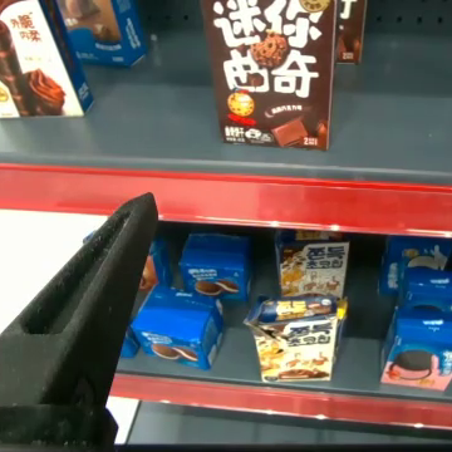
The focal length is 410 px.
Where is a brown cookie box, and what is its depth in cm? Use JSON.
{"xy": [274, 69], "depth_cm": 29.3}
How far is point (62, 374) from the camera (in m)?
0.072
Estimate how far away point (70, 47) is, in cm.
35.7
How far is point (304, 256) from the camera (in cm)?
62.4
